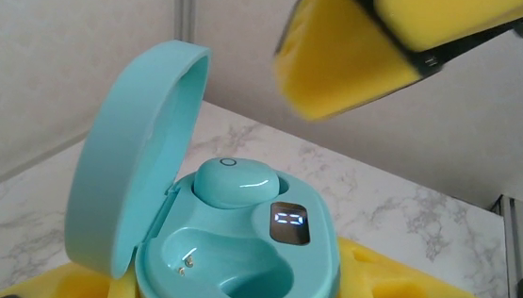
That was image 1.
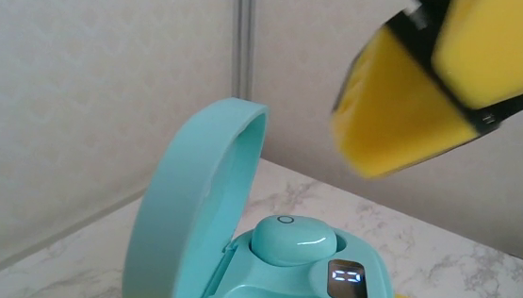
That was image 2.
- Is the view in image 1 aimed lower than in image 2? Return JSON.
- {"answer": "yes"}
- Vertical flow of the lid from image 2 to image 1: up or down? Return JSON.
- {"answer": "up"}
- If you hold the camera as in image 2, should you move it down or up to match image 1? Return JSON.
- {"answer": "down"}
